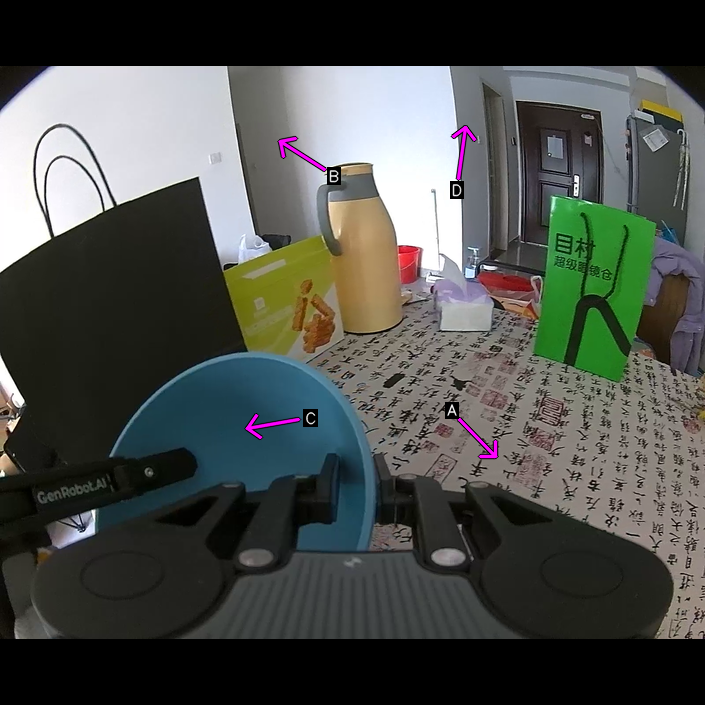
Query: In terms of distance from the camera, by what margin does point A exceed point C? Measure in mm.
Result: 191 mm
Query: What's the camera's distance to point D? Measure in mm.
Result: 2077 mm
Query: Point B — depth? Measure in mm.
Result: 3020 mm
